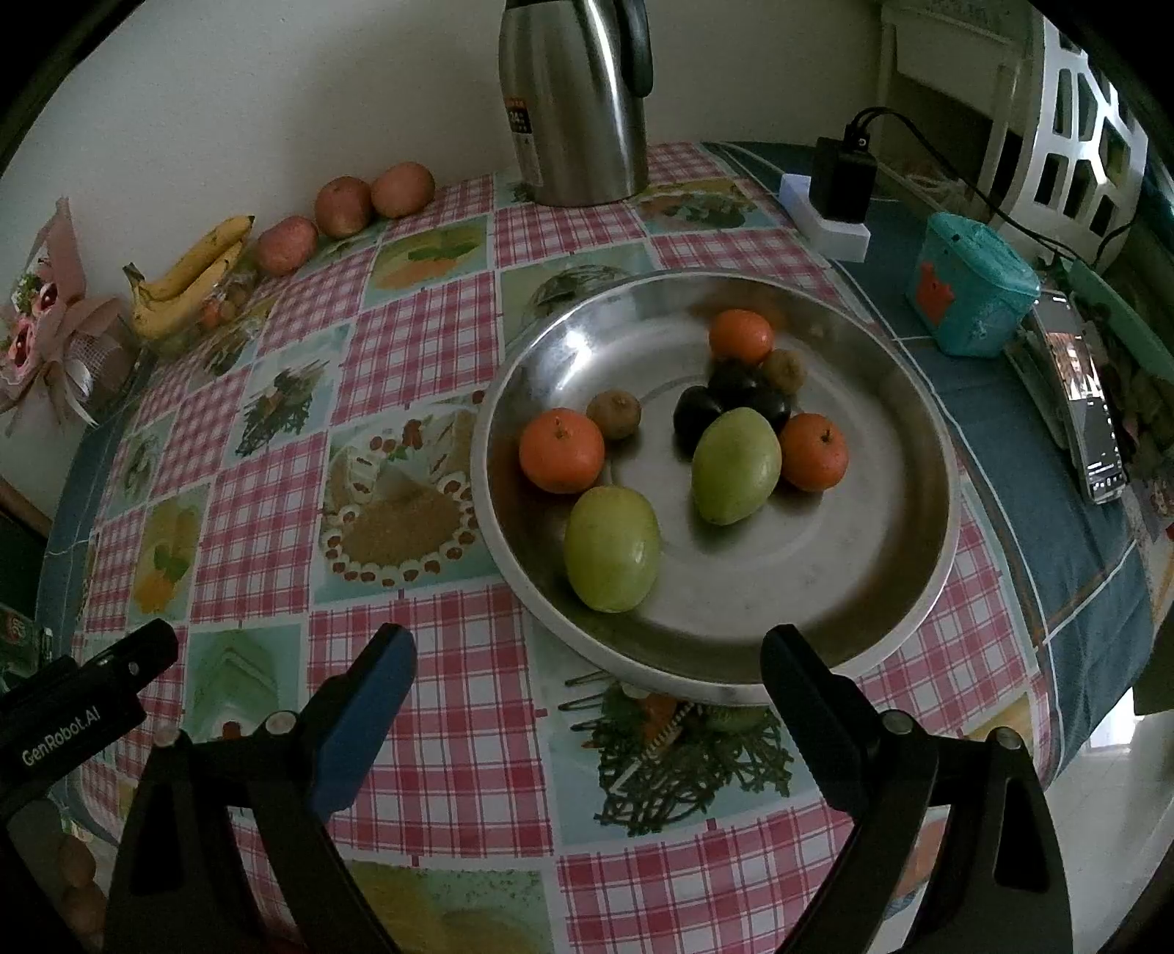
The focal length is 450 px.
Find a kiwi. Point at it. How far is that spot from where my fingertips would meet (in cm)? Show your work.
Where the fingertips would meet: pixel (588, 628), depth ≈ 12.9 cm
Kiwi: pixel (613, 409), depth ≈ 21.7 cm
Forward = object depth - fingertip depth = 21.7 - 12.9 = 8.8 cm
Right of the fingertips ≈ 1.3 cm
Down from the fingertips ≈ -8.3 cm
Total distance = sqrt(forward^2 + right^2 + down^2) = sqrt(8.8^2 + 1.3^2 + (-8.3)^2) = 12.2 cm
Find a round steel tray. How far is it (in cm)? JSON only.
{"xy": [850, 564], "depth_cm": 18.5}
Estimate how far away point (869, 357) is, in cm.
21.0
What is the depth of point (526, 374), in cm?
22.8
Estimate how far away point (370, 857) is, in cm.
14.4
